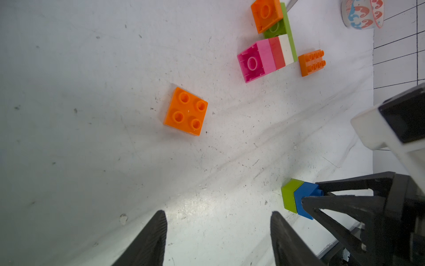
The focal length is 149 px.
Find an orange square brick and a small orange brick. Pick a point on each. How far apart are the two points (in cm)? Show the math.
Orange square brick: at (185, 112), depth: about 12.7 cm
Small orange brick: at (311, 62), depth: about 24.8 cm
Difference across the image: about 20.3 cm
Depth difference = 24.8 - 12.7 = 12.1 cm
Straight-line distance = sqrt(difference across the image^2 + depth difference^2) = sqrt(20.3^2 + 12.1^2) = 23.6 cm
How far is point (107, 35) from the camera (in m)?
0.106
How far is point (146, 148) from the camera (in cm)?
12.0
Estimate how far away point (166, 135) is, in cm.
12.9
